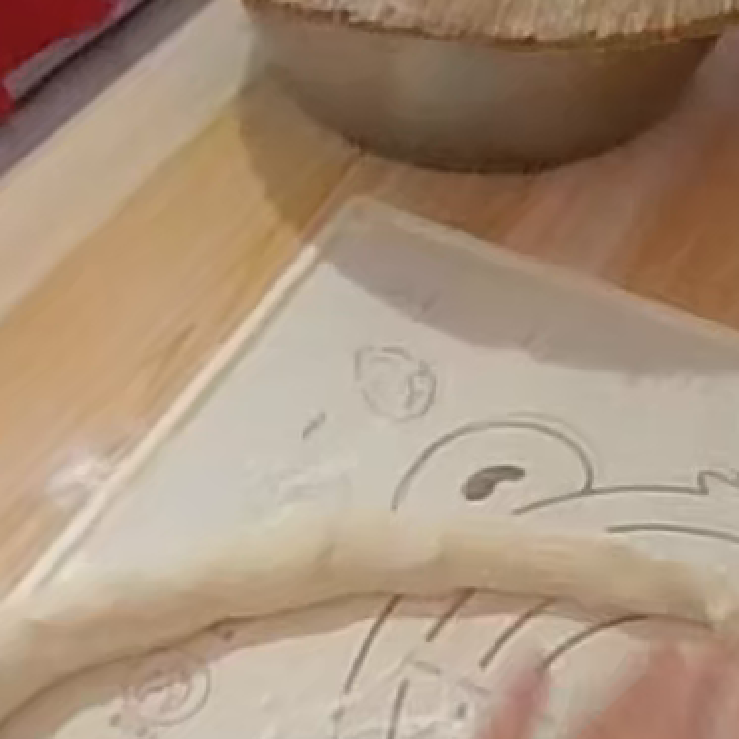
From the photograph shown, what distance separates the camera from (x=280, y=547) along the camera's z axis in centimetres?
50.5

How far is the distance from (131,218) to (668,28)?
0.848ft

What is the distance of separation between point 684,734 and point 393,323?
0.797 feet

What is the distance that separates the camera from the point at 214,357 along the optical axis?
0.601m

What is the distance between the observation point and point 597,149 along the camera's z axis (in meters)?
0.684

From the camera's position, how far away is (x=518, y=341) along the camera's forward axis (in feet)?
1.989

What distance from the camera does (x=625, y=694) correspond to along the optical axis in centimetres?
44.0

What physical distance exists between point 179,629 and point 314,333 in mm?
155

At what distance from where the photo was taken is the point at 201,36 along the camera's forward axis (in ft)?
2.502

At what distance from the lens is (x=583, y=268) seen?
2.084 ft

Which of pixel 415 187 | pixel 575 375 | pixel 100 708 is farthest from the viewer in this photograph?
pixel 415 187

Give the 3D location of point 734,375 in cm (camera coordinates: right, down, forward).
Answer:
(15.4, 0.3, 59.2)

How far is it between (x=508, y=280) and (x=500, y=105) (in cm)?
9.3

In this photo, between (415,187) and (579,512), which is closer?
(579,512)

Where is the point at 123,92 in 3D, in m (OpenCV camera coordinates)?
(-0.124, -0.141, 0.731)

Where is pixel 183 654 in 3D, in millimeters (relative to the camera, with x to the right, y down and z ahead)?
(-64, 99, 508)

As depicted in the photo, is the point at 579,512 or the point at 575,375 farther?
the point at 575,375

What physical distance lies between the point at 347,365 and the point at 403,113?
0.142 m

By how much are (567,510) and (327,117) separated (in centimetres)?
25.8

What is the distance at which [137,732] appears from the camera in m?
0.488

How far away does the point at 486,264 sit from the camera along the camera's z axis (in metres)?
0.636

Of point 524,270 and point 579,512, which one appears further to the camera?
point 524,270

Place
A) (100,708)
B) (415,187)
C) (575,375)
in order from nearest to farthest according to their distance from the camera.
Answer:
1. (100,708)
2. (575,375)
3. (415,187)
